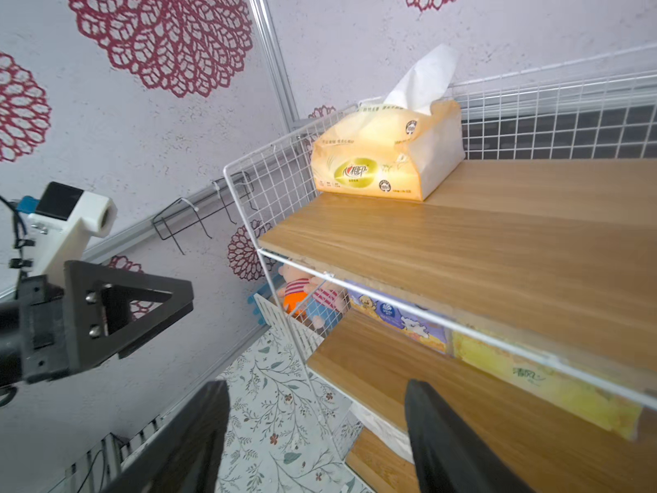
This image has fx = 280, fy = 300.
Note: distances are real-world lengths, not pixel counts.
Going straight from pixel x=113, y=101 to pixel x=40, y=405 covers 58 cm.
Between pixel x=579, y=220 and pixel x=45, y=162, the distance is 72 cm.
The camera sees pixel x=579, y=220 at a depth of 17 cm.
The scene depth at pixel x=113, y=101 is 51 cm.
